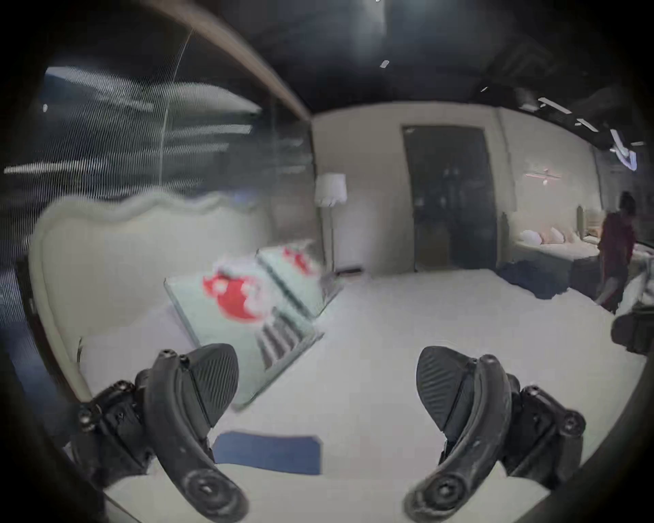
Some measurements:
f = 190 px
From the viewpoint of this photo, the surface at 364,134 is 251.3 cm away.
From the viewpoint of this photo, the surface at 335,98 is 246.1 cm away.
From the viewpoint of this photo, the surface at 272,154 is 161.6 cm away.
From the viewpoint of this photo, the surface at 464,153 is 216.8 cm away.
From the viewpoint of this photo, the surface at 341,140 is 261.9 cm away.
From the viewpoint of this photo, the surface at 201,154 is 83.0 cm away.
